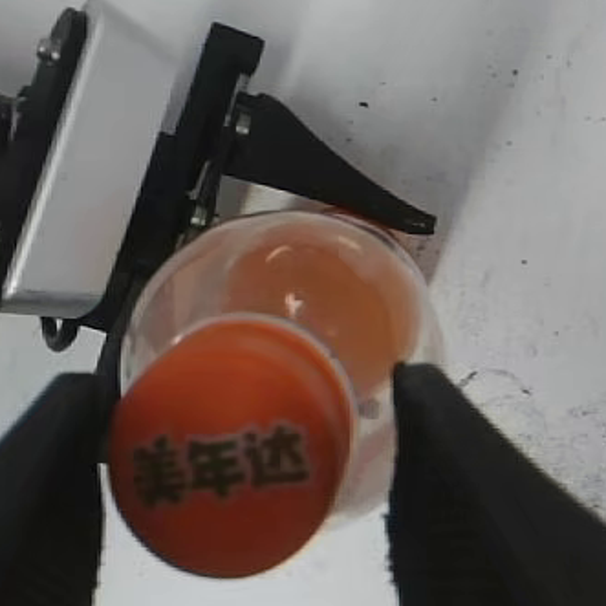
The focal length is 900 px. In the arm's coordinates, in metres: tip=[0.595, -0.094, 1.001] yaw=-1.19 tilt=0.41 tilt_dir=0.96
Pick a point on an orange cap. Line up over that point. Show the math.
Orange cap: pixel (233, 432)
Where the gripper would land: (245, 443)
Gap right in the image ~ 0.001 m
Gap up in the image ~ 0.004 m
Image right, in the arm's axes = (cos(yaw), sin(yaw)) = (cos(-1.19), sin(-1.19)) = (0.372, -0.928)
Image up, in the arm's axes = (-sin(yaw), cos(yaw)) = (0.928, 0.372)
Move = gap right * image right + gap up * image up = 0.001 * (0.372, -0.928) + 0.004 * (0.928, 0.372) = (0.004, 0.001) m
Goal = tip + move = (0.595, -0.094) + (0.004, 0.001) = (0.599, -0.093) m
Distance to move = sqrt(0.004**2 + 0.001**2) = 0.004 m
Lined up before moving (within 0.02 m)? 0.004 < 0.02, so yes
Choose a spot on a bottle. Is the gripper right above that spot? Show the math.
Bottle: pixel (270, 334)
Where the gripper would land: (245, 443)
Gap right in the image ~ 0.003 m
Gap up in the image ~ 0.016 m
Image right, in the arm's axes = (cos(yaw), sin(yaw)) = (cos(-1.19), sin(-1.19)) = (0.372, -0.928)
Image up, in the arm's axes = (-sin(yaw), cos(yaw)) = (0.928, 0.372)
Move = gap right * image right + gap up * image up = 0.003 * (0.372, -0.928) + 0.016 * (0.928, 0.372) = (0.016, 0.003) m
Goal = tip + move = (0.595, -0.094) + (0.016, 0.003) = (0.611, -0.091) m
Distance to move = sqrt(0.016**2 + 0.003**2) = 0.016 m
Lined up (within 0.02 m)? 0.016 < 0.02, so yes
